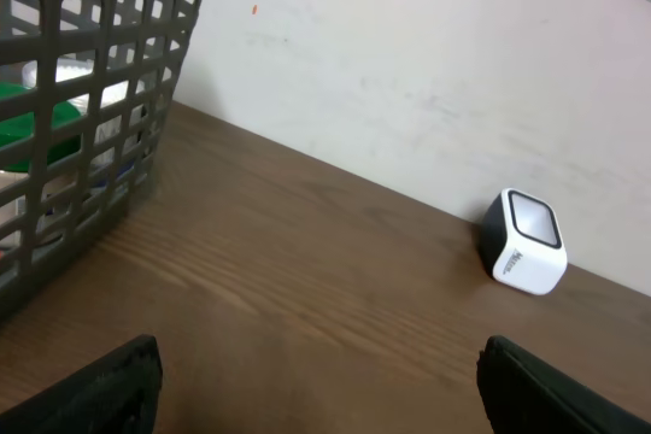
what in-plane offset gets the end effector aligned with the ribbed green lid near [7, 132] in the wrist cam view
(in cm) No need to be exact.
17 left, 2 up

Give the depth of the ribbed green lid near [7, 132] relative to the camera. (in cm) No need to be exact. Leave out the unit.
21

